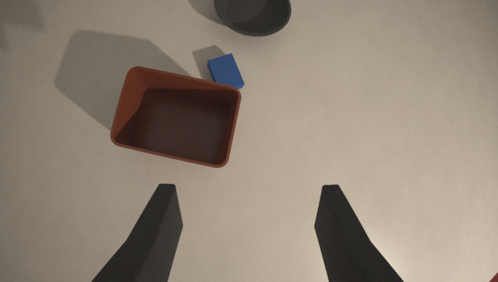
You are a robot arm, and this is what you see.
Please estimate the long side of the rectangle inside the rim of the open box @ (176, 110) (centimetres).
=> 8.9
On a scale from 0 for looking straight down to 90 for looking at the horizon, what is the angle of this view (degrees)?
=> 12
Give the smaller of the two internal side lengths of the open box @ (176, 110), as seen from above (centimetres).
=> 6.0
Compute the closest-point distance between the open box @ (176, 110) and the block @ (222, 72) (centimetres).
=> 0.8
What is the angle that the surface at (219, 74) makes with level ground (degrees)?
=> 0
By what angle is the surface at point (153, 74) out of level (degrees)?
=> 90
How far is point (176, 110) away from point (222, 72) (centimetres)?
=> 5.9
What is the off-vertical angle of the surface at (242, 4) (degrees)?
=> 90
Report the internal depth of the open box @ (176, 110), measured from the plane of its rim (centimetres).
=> 6.2
